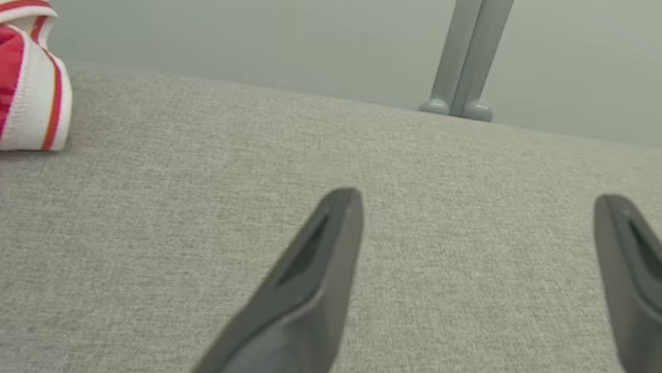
real distance the point at (641, 341) to the point at (138, 144): 0.257 m
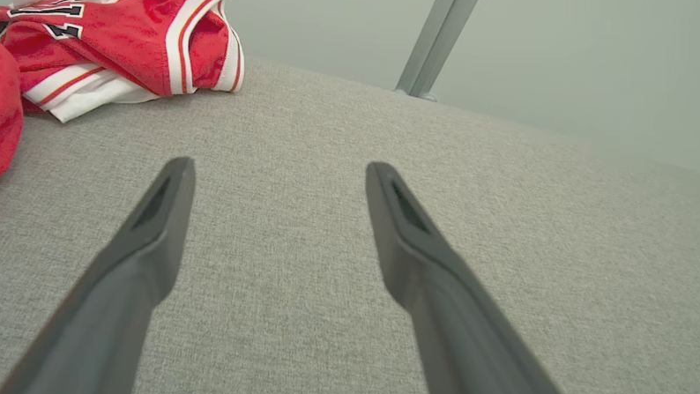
real distance the jersey @ (118, 25) to the point at (354, 100): 0.228 m
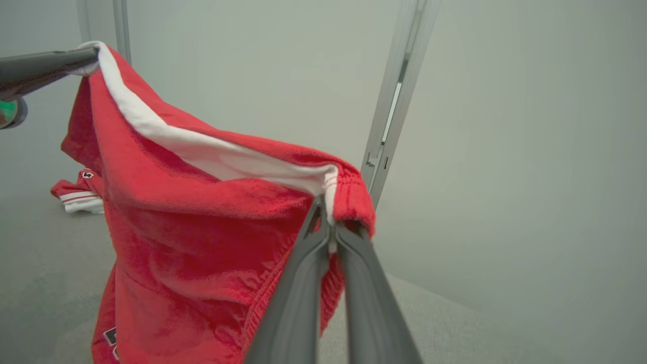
real distance the point at (48, 224) to the point at (88, 271): 0.143 m
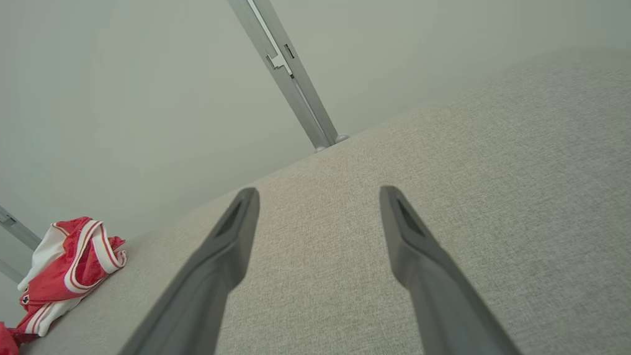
real distance the point at (78, 229) to the jersey @ (71, 259): 0.044 m
